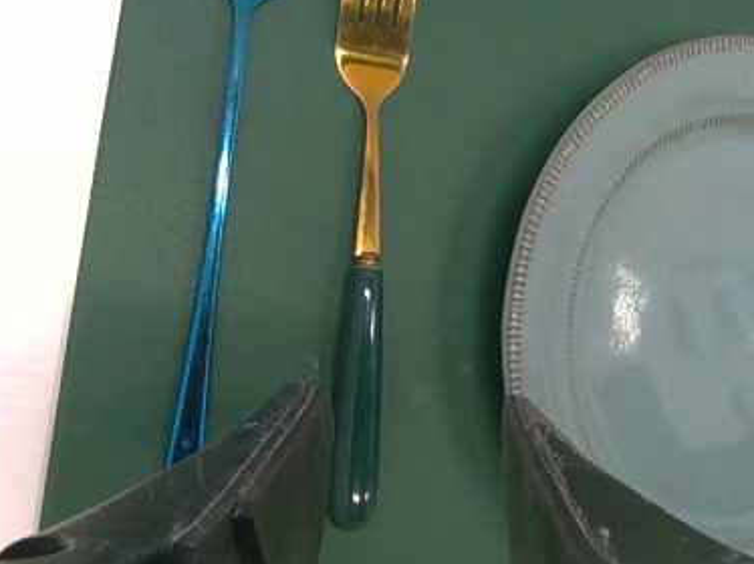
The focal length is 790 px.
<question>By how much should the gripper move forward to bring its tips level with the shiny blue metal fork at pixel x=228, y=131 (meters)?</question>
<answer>0.10 m</answer>
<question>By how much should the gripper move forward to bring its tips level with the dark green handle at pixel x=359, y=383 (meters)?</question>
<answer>0.06 m</answer>
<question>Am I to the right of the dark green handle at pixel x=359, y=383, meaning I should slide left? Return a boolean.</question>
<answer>true</answer>
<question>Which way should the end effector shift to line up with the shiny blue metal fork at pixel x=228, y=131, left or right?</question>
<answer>left</answer>
